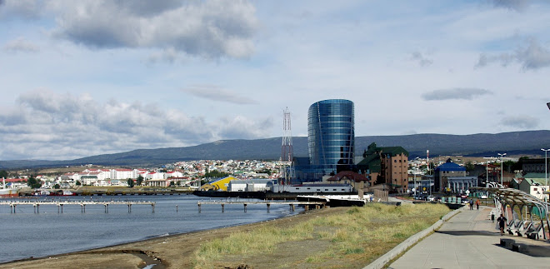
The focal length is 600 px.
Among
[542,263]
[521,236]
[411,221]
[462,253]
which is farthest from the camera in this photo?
[411,221]

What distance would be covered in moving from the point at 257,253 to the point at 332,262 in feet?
24.1

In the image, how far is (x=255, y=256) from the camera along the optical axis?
101 ft

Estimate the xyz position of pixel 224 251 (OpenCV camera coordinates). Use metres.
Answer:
(-2.73, 6.36, 32.22)

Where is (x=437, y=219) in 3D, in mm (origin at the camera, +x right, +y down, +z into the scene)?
(14412, 7519, 52688)

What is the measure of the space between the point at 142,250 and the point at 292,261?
1624 cm

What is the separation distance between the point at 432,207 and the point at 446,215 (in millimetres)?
16749

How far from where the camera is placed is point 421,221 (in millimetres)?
46000

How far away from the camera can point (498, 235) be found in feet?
113

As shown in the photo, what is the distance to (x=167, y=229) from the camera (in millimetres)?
68500

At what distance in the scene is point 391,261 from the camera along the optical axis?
22906mm

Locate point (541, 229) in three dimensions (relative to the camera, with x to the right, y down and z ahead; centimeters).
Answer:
(1433, 511, 3206)

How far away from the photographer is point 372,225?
50.8 metres

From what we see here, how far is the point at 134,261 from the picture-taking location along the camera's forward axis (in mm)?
35094

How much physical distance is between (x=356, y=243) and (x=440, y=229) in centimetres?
915

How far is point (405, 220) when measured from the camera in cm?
5578

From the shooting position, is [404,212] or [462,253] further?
[404,212]

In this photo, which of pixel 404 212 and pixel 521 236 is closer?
pixel 521 236

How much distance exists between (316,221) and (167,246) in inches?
668

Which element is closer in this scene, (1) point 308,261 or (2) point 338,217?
(1) point 308,261

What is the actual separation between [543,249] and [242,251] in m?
14.9

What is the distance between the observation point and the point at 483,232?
3594 centimetres

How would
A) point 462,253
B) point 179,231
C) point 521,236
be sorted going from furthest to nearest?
point 179,231
point 521,236
point 462,253
